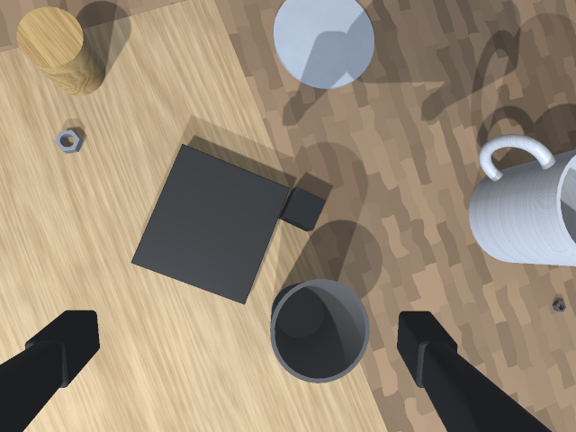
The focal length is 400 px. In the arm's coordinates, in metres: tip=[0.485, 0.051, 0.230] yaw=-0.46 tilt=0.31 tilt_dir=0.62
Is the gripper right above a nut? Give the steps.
Nut: at (62, 139)
Spot straight below the gripper: (232, 278)
Offset right in the picture ≈ -0.135 m
Offset up in the picture ≈ 0.111 m
Picture right, in the arm's axes = (cos(yaw), sin(yaw)) = (cos(-0.46), sin(-0.46)) = (0.896, -0.444)
Picture up, in the arm's axes = (-sin(yaw), cos(yaw)) = (0.444, 0.896)
Move = offset right * picture right + offset up * picture up = -0.135 * (0.896, -0.444) + 0.111 * (0.444, 0.896) = (-0.072, 0.159) m
Goal = tip + move = (0.485, 0.051) + (-0.072, 0.159) = (0.413, 0.210) m
Length of the move = sqrt((-0.072)^2 + 0.159^2) = 0.175 m
Lined up (within 0.02 m)? 0.175 >= 0.02, so no
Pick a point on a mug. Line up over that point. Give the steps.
Mug: at (526, 205)
Spot straight below the gripper: (232, 278)
Offset right in the picture ≈ 0.221 m
Offset up in the picture ≈ 0.057 m
Picture right, in the arm's axes = (cos(yaw), sin(yaw)) = (cos(-0.46), sin(-0.46)) = (0.896, -0.444)
Picture up, in the arm's axes = (-sin(yaw), cos(yaw)) = (0.444, 0.896)
Move = offset right * picture right + offset up * picture up = 0.221 * (0.896, -0.444) + 0.057 * (0.444, 0.896) = (0.223, -0.047) m
Goal = tip + move = (0.485, 0.051) + (0.223, -0.047) = (0.708, 0.004) m
Length of the move = sqrt(0.223^2 + (-0.047)^2) = 0.228 m
Already lined up (within 0.02 m)? 0.228 >= 0.02, so no
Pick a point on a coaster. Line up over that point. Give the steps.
Coaster: at (323, 40)
Spot straight below the gripper: (232, 278)
Offset right in the picture ≈ 0.079 m
Offset up in the picture ≈ 0.211 m
Picture right, in the arm's axes = (cos(yaw), sin(yaw)) = (cos(-0.46), sin(-0.46)) = (0.896, -0.444)
Picture up, in the arm's axes = (-sin(yaw), cos(yaw)) = (0.444, 0.896)
Move = offset right * picture right + offset up * picture up = 0.079 * (0.896, -0.444) + 0.211 * (0.444, 0.896) = (0.164, 0.154) m
Goal = tip + move = (0.485, 0.051) + (0.164, 0.154) = (0.649, 0.205) m
Length of the move = sqrt(0.164^2 + 0.154^2) = 0.225 m
Already lined up (within 0.02 m)? 0.225 >= 0.02, so no
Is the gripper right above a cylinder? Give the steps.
Cylinder: at (61, 50)
Spot straight below the gripper: (232, 278)
Offset right in the picture ≈ -0.120 m
Offset up in the picture ≈ 0.161 m
Picture right, in the arm's axes = (cos(yaw), sin(yaw)) = (cos(-0.46), sin(-0.46)) = (0.896, -0.444)
Picture up, in the arm's axes = (-sin(yaw), cos(yaw)) = (0.444, 0.896)
Move = offset right * picture right + offset up * picture up = -0.120 * (0.896, -0.444) + 0.161 * (0.444, 0.896) = (-0.036, 0.198) m
Goal = tip + move = (0.485, 0.051) + (-0.036, 0.198) = (0.449, 0.249) m
Length of the move = sqrt((-0.036)^2 + 0.198^2) = 0.201 m
Lined up (within 0.02 m)? 0.201 >= 0.02, so no
